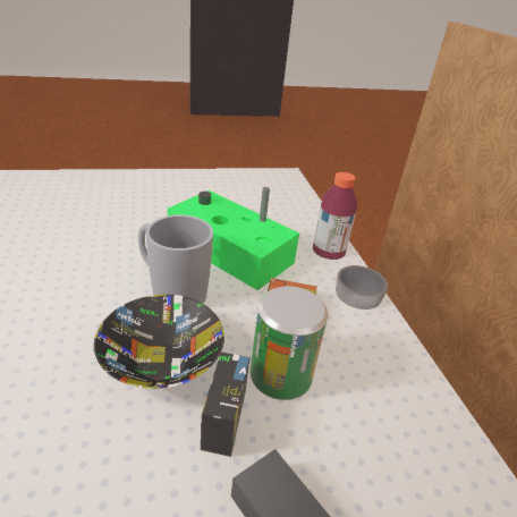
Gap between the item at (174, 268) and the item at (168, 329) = 9 millimetres
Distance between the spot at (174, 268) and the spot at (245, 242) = 138 millimetres
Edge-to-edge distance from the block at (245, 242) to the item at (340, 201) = 50 millimetres
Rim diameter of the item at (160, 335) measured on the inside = 140 millimetres
